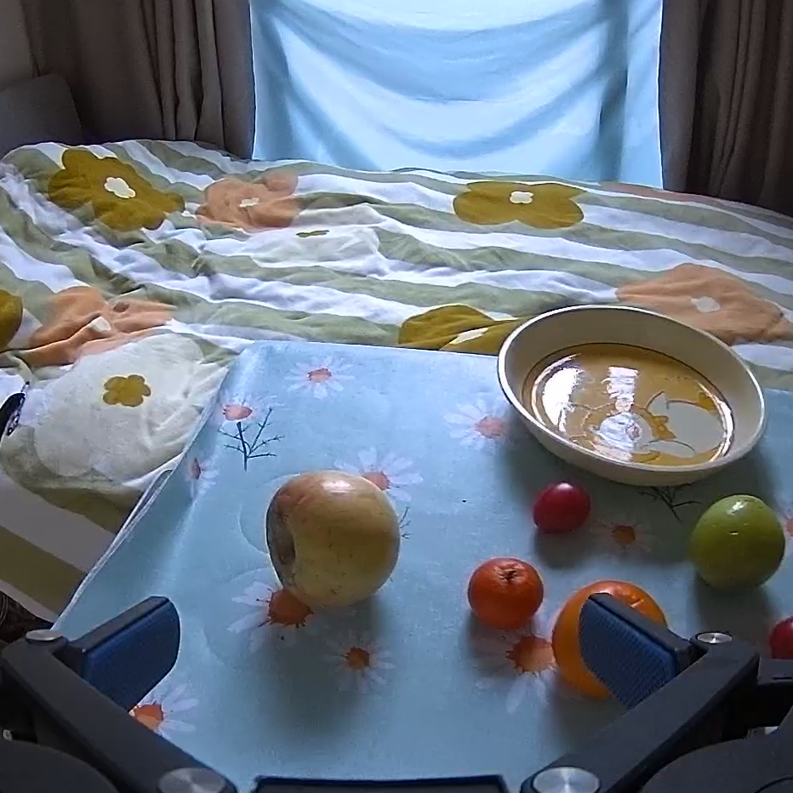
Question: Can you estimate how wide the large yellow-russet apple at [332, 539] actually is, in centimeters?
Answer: 6.6 cm

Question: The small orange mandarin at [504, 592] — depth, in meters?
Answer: 0.304 m

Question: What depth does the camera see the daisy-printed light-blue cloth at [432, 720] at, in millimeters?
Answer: 282 mm

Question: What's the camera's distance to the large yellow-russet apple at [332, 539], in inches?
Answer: 11.8 in

